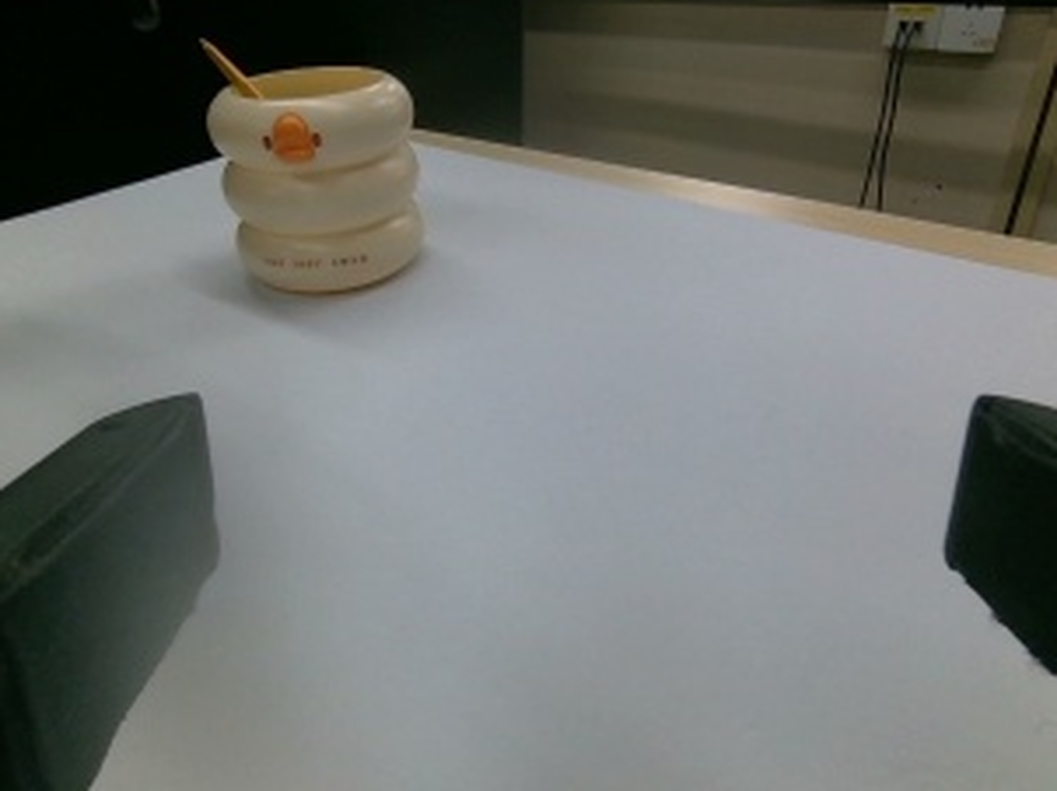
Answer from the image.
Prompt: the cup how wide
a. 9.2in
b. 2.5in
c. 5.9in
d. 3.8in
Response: d

